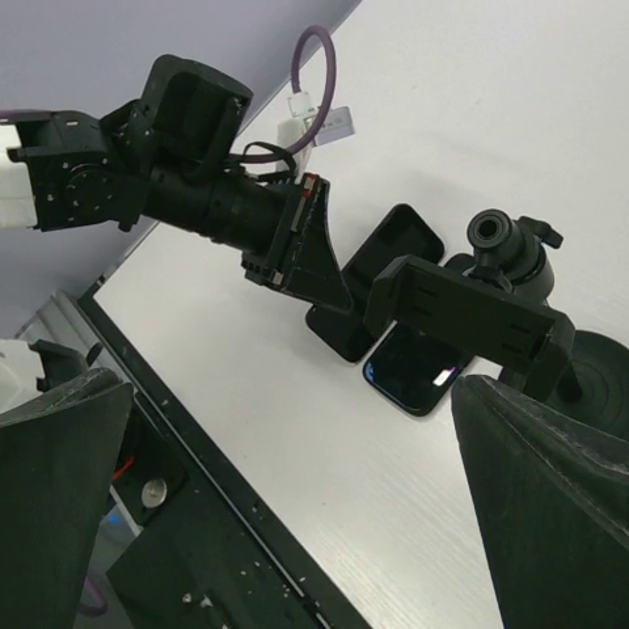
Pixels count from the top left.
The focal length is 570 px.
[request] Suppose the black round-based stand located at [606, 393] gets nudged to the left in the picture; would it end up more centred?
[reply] Yes.
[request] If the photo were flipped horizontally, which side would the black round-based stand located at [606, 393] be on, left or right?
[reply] Left.
